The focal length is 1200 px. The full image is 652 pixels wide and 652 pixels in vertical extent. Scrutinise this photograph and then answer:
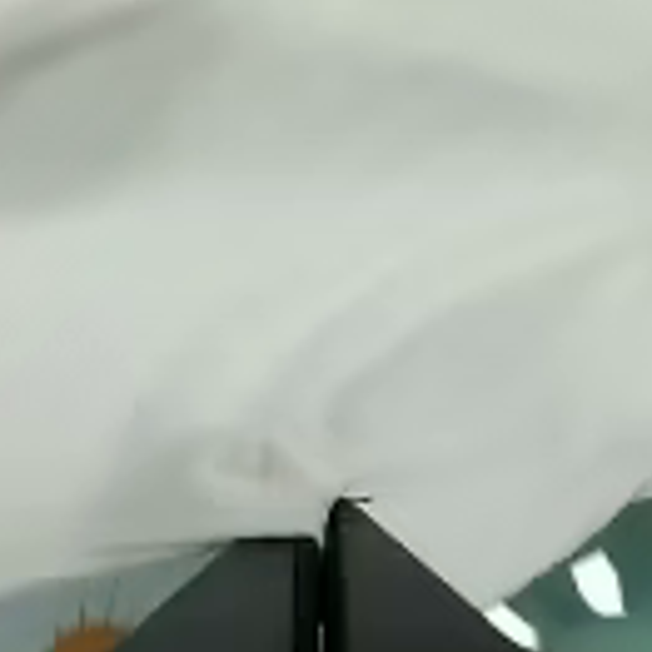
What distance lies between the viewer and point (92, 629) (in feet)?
1.190

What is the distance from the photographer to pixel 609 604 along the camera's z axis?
1.646 feet

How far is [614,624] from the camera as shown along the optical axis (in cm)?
50.5

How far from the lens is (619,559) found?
503mm

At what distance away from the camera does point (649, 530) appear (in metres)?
0.511
